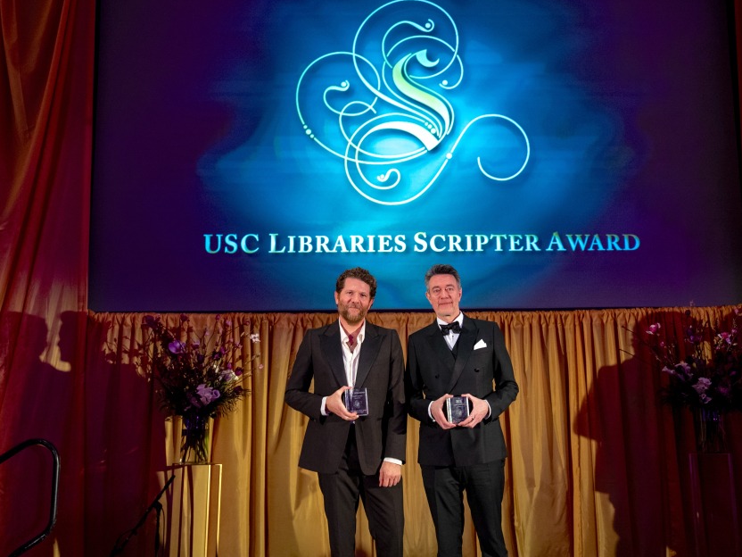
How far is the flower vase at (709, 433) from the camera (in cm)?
516.4
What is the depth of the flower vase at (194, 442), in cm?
486.7
